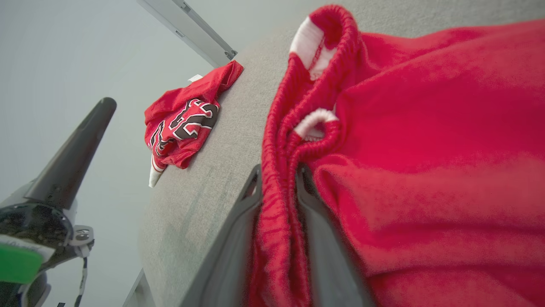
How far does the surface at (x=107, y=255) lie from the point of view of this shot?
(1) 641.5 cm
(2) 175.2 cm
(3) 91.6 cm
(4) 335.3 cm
3
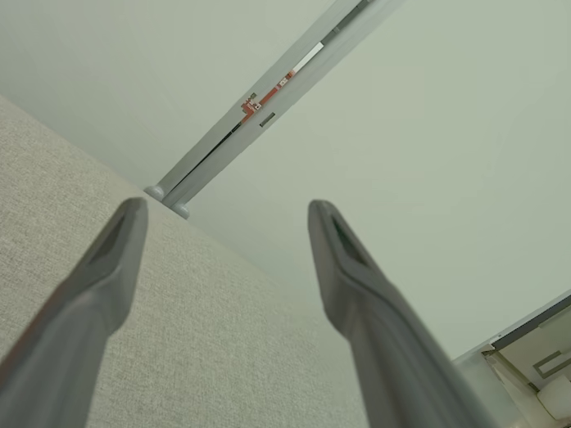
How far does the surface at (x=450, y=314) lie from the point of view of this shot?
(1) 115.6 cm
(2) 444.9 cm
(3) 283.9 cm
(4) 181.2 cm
1
